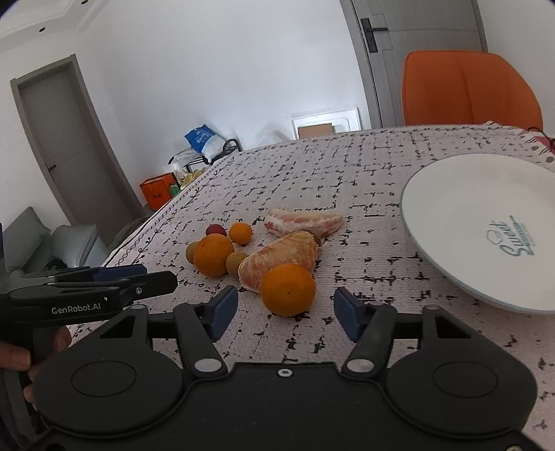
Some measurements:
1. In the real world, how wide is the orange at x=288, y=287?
3.8 centimeters.
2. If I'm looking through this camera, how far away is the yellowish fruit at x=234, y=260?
21.6 centimeters.
